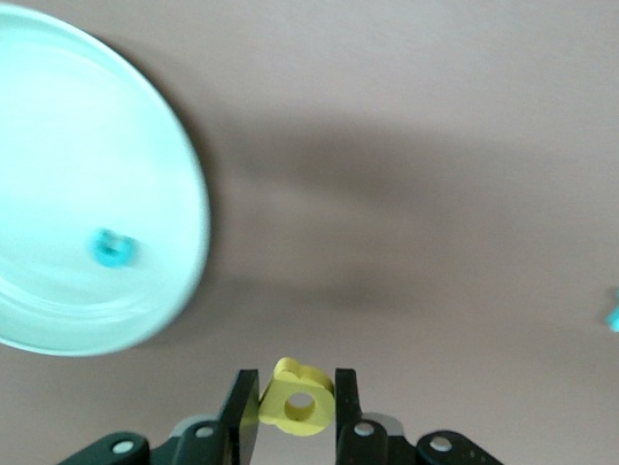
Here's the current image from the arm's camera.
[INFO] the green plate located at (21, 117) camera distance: 25.3 centimeters
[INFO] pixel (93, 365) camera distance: 31.2 centimeters
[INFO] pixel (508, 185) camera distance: 24.3 centimeters
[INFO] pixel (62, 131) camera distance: 25.4 centimeters
